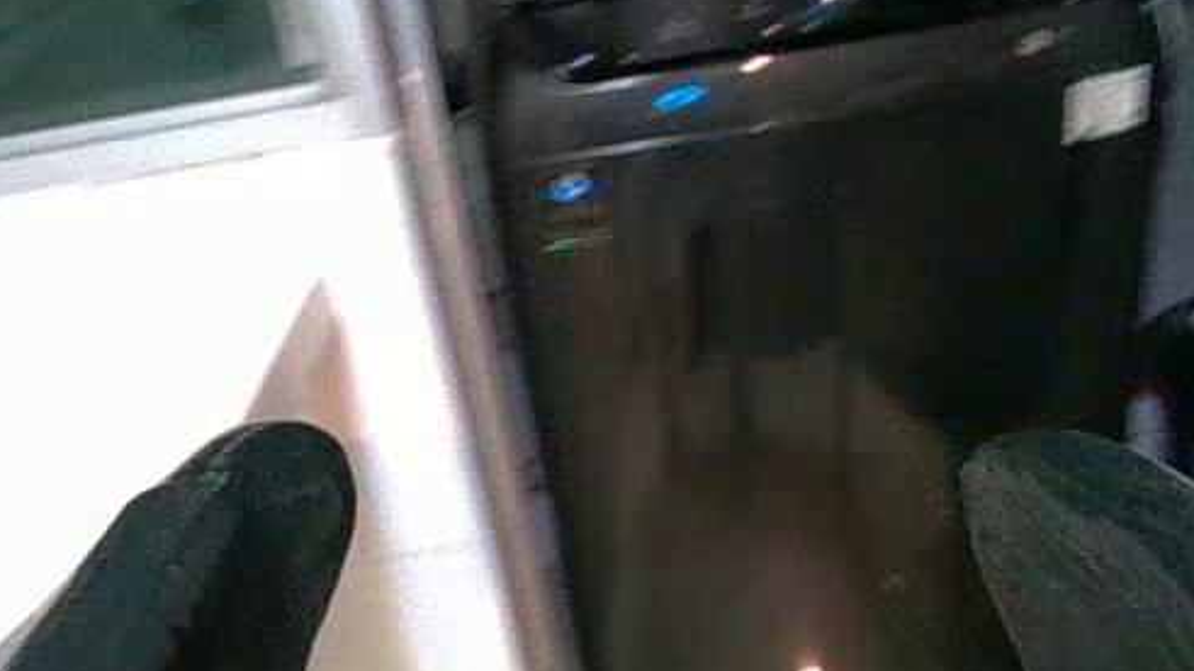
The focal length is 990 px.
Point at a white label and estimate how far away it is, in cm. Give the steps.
Pixel: (1105, 105)
Endpoints: (1063, 114), (1149, 97)
Size in pixels = √((1149 - 1063)² + (114 - 97)²) = 88 px
Physical size ≈ 6.2 cm
Depth = focal length × physical size / size in pixels = 990 × 6.2 / 88 = 69.8 cm
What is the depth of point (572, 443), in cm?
81.9
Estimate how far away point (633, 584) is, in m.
0.89
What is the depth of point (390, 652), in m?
0.64
